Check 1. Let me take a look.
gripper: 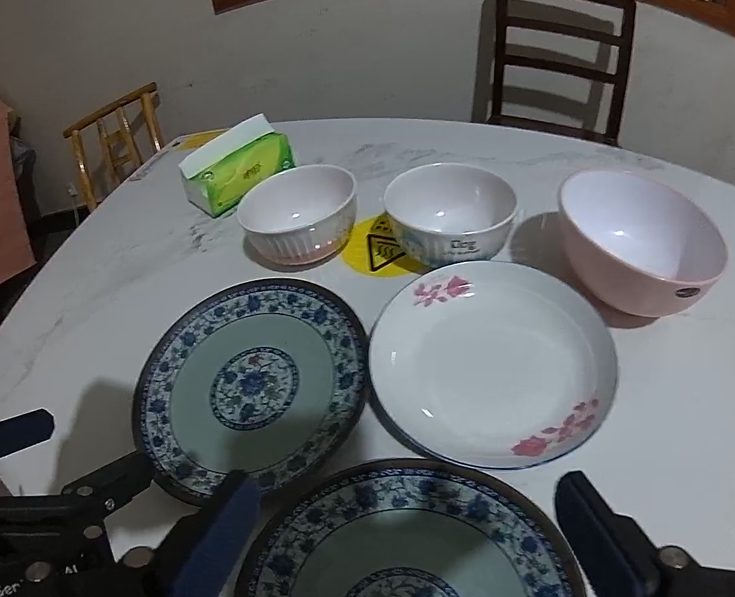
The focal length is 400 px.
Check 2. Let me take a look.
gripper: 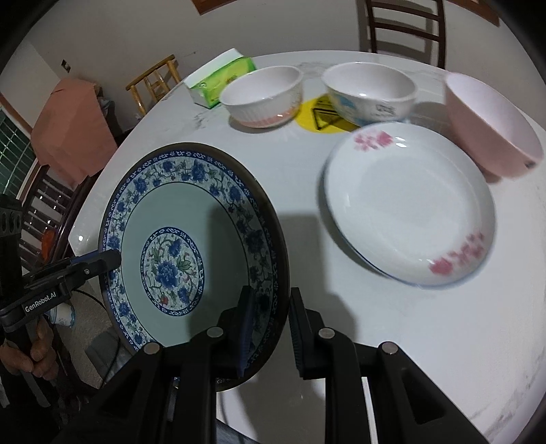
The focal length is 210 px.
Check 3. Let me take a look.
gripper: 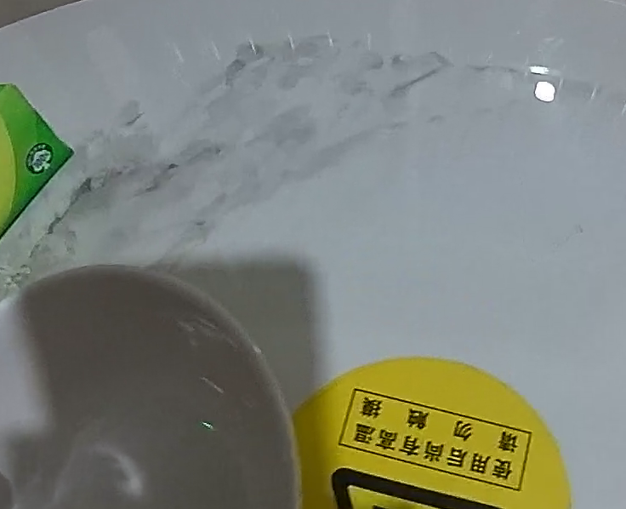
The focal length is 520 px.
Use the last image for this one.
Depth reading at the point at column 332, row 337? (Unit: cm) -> 17.3 centimetres
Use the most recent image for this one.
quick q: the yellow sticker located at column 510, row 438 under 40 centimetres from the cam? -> yes
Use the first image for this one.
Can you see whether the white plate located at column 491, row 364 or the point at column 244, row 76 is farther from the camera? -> the point at column 244, row 76
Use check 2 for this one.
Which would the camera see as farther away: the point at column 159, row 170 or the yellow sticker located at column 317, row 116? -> the yellow sticker located at column 317, row 116
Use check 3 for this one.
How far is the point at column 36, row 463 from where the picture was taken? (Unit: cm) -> 13.5 centimetres
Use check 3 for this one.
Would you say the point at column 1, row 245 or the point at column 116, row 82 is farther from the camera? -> the point at column 116, row 82
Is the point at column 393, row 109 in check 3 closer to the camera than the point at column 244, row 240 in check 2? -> no
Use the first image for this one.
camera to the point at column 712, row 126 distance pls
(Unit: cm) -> 77.9 centimetres
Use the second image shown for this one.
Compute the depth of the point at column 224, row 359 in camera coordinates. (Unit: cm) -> 6.8 centimetres
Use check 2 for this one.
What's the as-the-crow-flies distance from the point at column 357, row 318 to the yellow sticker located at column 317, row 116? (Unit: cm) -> 25.0 centimetres
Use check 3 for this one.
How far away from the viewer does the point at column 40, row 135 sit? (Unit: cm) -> 22.3 centimetres
